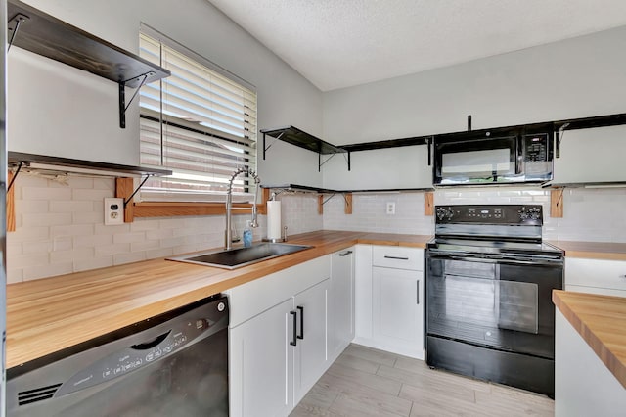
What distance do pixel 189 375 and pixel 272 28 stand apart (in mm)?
2174

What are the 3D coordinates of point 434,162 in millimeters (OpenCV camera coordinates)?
(985, -368, 2338)

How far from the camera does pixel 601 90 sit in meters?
2.21

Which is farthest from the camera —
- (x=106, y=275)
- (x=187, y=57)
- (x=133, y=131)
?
(x=187, y=57)

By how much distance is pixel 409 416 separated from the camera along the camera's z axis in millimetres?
1644

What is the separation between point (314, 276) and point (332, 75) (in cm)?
204

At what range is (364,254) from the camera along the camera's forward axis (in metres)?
2.38

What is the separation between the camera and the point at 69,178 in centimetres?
119

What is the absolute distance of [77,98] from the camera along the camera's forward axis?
1196 millimetres

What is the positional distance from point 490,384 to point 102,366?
2252 millimetres

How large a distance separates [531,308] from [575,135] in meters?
1.45

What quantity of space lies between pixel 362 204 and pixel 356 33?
1548mm

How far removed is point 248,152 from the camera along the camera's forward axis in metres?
2.18

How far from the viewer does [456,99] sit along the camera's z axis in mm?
2654

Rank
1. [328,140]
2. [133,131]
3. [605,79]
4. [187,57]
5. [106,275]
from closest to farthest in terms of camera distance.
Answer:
[106,275] → [133,131] → [187,57] → [605,79] → [328,140]

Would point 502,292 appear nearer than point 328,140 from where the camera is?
Yes

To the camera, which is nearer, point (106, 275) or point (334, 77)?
point (106, 275)

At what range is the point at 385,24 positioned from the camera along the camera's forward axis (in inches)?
80.5

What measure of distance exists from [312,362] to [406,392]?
647mm

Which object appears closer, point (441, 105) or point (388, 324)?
point (388, 324)

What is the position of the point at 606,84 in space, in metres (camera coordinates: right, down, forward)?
(2.23, -0.94, 2.20)

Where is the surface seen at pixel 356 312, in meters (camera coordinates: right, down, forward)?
(0.36, 0.87, 2.42)

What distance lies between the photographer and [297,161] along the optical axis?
2.80 metres
